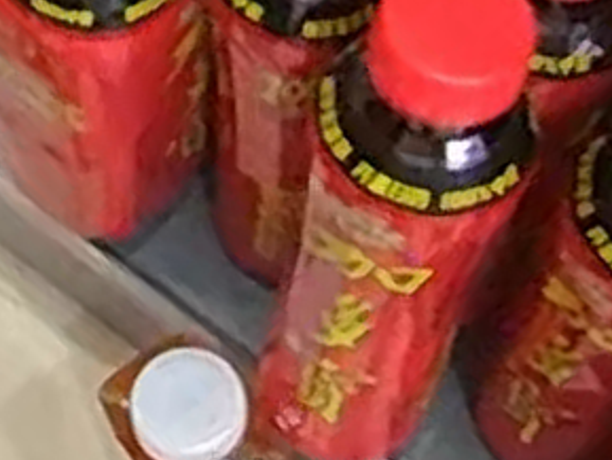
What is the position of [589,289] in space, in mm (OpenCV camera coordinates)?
(78, 16, 420)

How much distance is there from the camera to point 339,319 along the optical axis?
46.2 centimetres

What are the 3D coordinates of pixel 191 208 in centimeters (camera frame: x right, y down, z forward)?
(-4.6, -0.9, 60.6)

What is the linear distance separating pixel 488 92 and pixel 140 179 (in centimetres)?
21.4

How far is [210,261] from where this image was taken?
604 mm

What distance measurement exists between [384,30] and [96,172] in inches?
7.80

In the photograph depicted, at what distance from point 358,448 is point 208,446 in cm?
5.8

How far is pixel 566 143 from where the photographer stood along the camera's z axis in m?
0.458

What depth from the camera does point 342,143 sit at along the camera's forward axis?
0.399 m

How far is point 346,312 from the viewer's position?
0.458 metres

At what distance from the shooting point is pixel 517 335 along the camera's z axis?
1.611 ft

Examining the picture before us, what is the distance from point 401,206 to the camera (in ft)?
1.307

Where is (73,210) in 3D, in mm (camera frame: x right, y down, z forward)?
(-89, -7, 579)

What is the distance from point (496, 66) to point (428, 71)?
17 mm

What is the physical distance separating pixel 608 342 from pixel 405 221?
0.251 ft

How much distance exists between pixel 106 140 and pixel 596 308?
0.616 ft

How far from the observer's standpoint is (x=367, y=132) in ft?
1.299

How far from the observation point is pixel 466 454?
57.8cm
